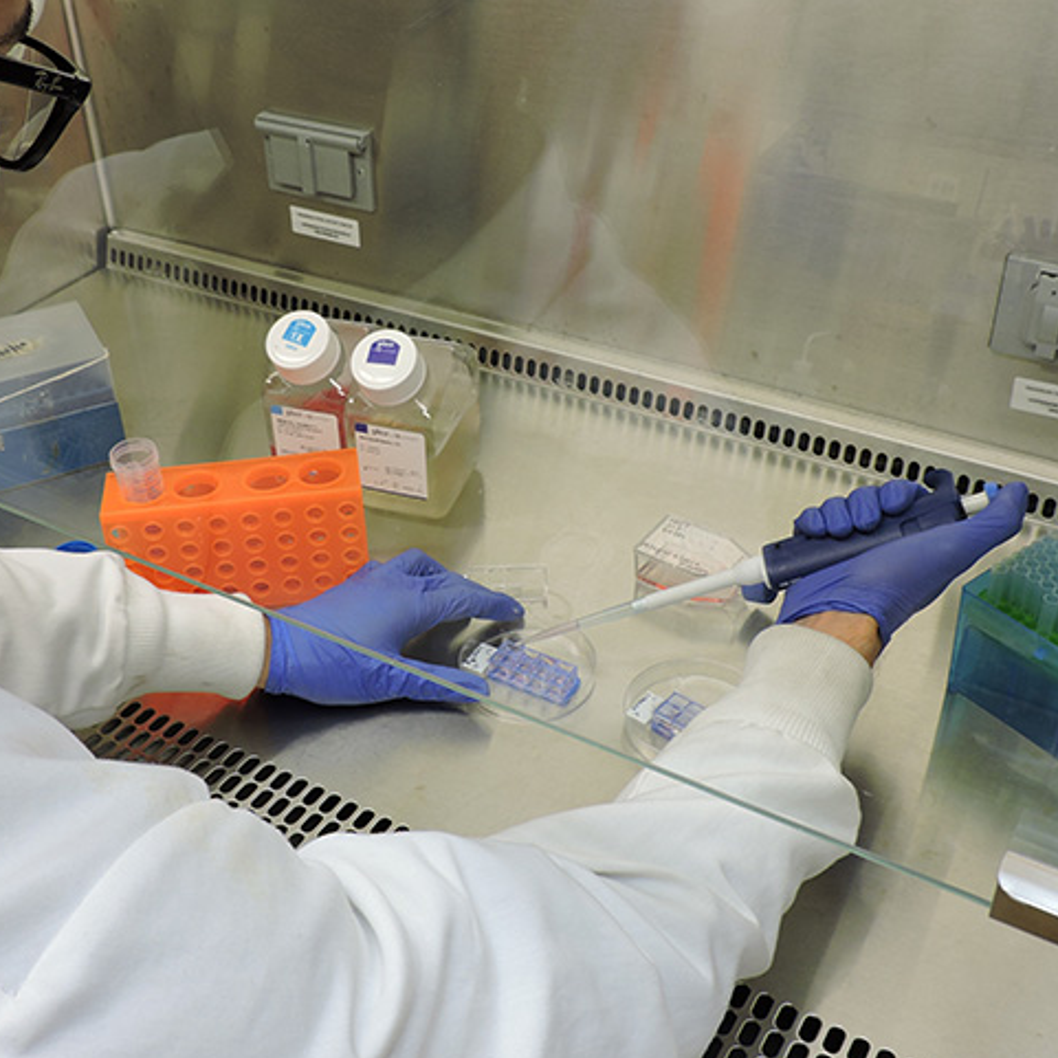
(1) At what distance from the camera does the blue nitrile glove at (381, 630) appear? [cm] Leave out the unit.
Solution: 99.3
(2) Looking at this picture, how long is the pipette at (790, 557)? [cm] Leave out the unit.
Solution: 25.4
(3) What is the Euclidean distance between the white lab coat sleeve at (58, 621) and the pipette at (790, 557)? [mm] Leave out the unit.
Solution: 417
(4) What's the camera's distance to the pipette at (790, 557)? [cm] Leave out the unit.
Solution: 97.6
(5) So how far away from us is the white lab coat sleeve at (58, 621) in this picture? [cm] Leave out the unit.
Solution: 108.0
